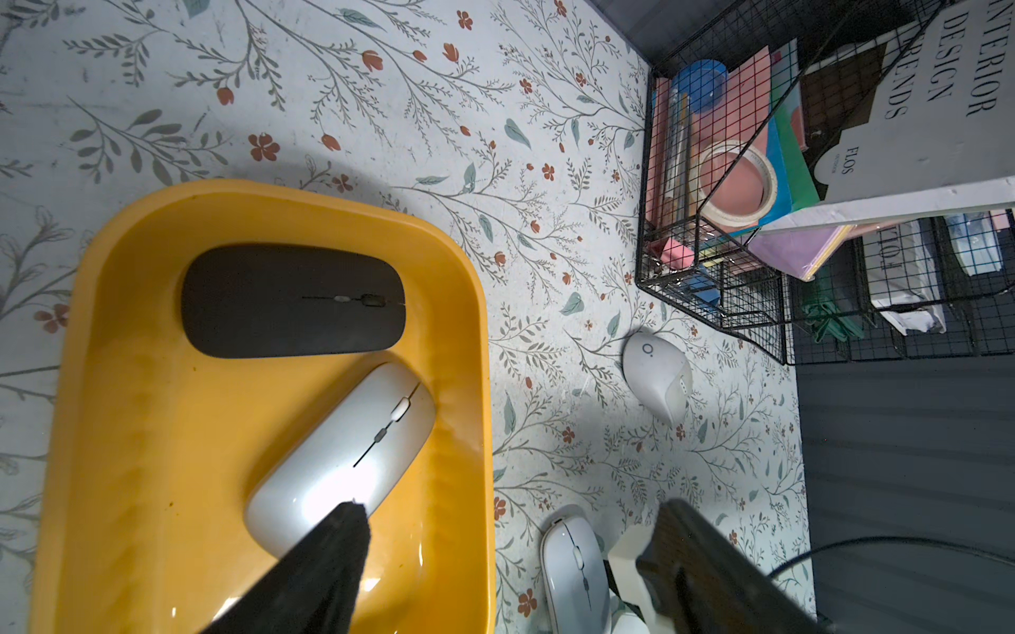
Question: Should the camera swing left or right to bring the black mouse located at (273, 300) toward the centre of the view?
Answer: Left.

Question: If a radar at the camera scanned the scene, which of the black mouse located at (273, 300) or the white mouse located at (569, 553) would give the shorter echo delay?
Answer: The black mouse.

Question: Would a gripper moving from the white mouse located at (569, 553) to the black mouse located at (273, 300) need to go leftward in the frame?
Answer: Yes.

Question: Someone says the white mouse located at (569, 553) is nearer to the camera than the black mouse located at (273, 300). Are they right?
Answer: No.

